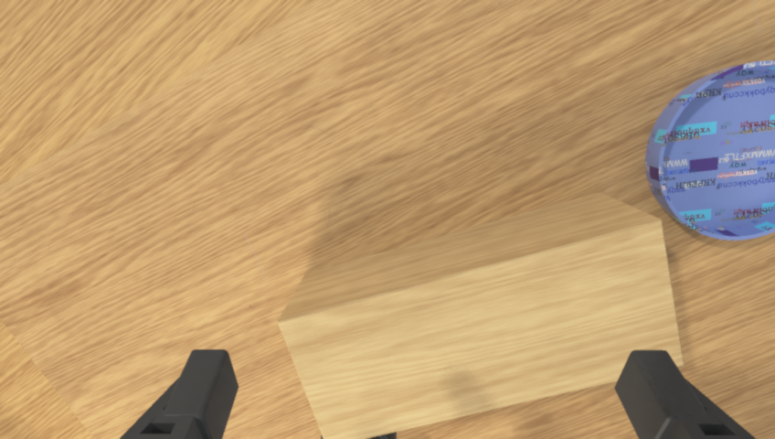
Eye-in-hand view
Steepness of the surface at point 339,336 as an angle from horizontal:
0°
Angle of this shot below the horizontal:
75°
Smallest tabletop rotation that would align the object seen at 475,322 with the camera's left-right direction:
17°
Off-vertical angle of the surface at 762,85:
90°
